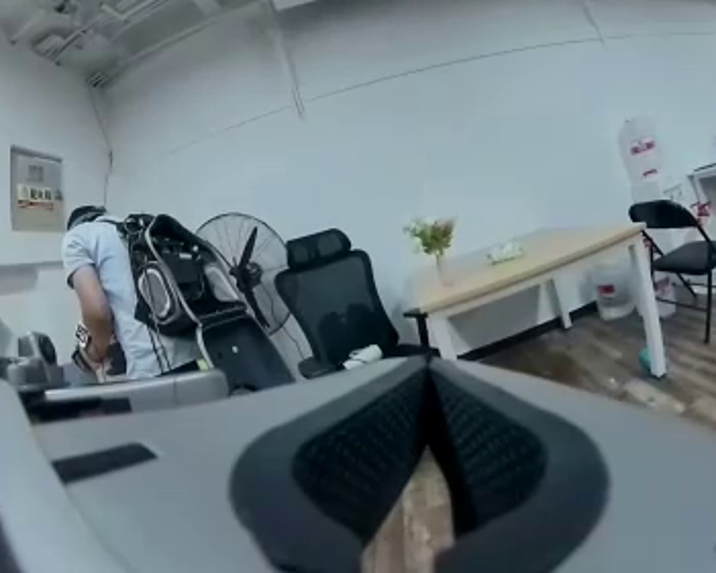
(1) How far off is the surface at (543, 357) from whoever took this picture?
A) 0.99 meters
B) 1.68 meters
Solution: B) 1.68 meters
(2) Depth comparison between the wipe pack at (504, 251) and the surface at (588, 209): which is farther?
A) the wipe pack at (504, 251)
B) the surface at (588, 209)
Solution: B) the surface at (588, 209)
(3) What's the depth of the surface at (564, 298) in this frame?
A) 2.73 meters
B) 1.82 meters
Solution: B) 1.82 meters
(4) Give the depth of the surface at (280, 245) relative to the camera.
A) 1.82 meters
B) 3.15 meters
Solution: A) 1.82 meters
